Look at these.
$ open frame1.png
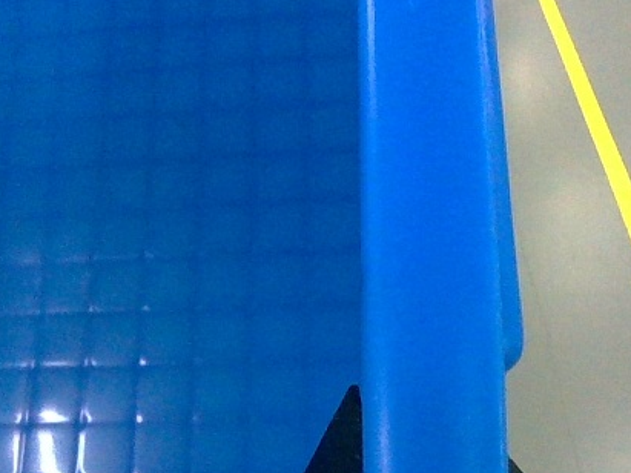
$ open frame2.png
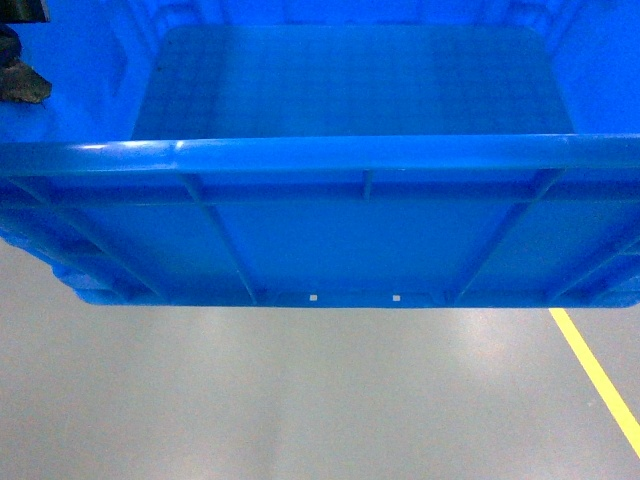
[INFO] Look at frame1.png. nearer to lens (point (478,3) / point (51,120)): point (478,3)
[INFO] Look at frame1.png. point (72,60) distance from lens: 28 centimetres
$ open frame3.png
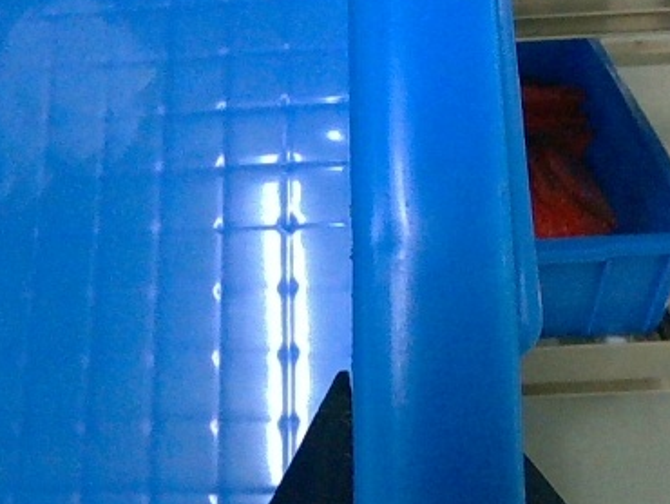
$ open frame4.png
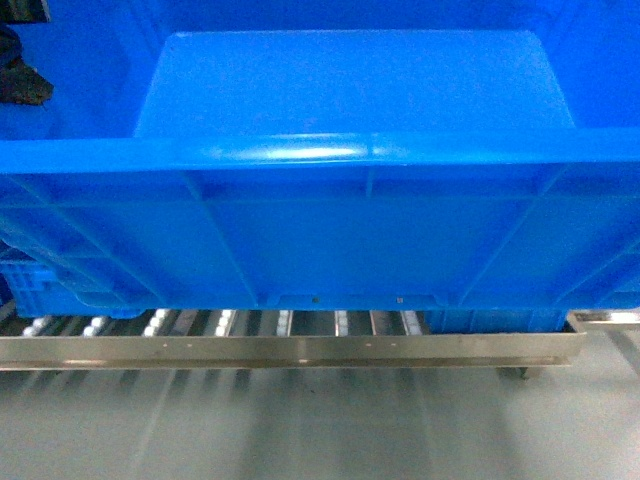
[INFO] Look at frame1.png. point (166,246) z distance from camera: 25 centimetres
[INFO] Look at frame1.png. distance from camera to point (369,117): 7 centimetres
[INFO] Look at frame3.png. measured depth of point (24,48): 26 centimetres
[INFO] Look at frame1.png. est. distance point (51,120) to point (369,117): 23 centimetres
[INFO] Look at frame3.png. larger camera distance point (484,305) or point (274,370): point (274,370)
